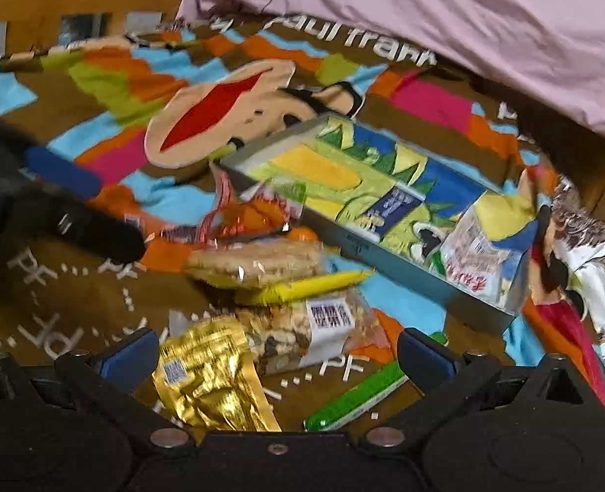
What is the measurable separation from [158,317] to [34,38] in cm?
62.5

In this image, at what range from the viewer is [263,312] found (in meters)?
0.23

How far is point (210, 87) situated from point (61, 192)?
0.48m

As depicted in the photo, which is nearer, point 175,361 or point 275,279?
point 175,361

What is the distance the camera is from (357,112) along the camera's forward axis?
579mm

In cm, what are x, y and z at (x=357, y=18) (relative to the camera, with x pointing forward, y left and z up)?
(68.7, -12.6, 49.3)

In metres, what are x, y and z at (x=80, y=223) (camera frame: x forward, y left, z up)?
(0.120, 0.083, 0.009)

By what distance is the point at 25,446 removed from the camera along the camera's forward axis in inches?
1.62

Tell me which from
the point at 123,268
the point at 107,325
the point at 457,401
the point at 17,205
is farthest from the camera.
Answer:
the point at 123,268

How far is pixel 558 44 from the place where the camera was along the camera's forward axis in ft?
1.61

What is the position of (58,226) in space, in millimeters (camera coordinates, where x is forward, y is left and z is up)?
(114, 89, 7)

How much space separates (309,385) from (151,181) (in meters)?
0.27

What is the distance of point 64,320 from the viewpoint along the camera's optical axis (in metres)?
0.18

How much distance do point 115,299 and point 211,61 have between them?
0.48m

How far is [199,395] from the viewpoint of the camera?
0.617 feet

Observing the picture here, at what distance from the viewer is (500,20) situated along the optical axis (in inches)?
21.77

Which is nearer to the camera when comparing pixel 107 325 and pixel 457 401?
pixel 457 401

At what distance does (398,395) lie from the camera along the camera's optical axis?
22.5cm

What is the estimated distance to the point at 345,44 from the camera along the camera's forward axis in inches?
25.66

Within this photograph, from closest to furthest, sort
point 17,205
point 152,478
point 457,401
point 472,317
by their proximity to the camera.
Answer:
point 152,478 < point 457,401 < point 17,205 < point 472,317

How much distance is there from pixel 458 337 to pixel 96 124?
0.46 metres

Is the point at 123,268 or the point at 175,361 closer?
the point at 175,361

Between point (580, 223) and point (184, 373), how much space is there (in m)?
0.57
